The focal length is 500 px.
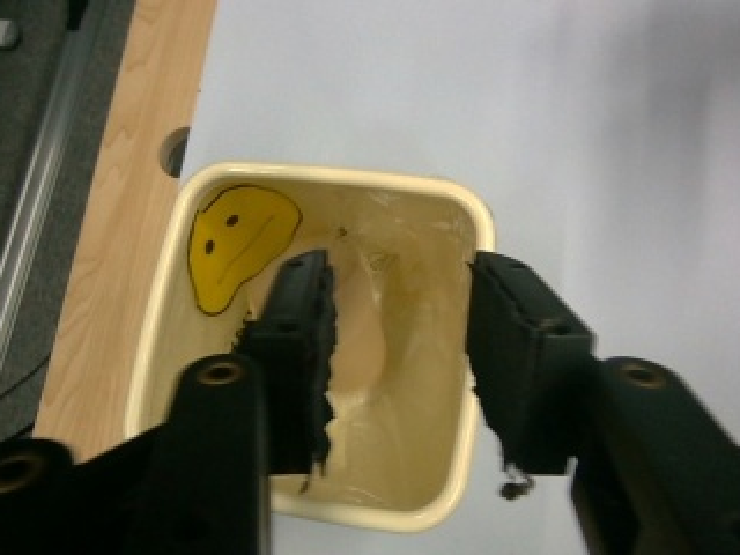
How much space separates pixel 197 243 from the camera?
0.27 meters

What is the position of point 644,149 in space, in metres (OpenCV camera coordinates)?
(0.204, -0.096, 0.380)

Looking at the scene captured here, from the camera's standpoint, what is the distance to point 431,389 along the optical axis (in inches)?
13.27

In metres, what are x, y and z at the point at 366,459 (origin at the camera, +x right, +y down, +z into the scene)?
(-0.003, 0.120, 0.332)

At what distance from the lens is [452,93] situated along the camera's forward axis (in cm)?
41.0

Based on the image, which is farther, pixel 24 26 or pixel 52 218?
pixel 24 26

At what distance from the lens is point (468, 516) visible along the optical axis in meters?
0.34

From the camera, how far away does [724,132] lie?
0.38 meters

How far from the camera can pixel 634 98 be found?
389 mm

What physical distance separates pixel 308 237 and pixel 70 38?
1.49 metres

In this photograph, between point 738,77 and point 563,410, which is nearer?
point 563,410

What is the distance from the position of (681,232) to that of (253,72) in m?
0.36

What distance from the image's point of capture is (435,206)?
24.8 centimetres

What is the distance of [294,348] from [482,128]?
0.36 metres

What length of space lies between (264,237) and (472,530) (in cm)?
23.9

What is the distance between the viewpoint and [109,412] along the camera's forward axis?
0.41 metres
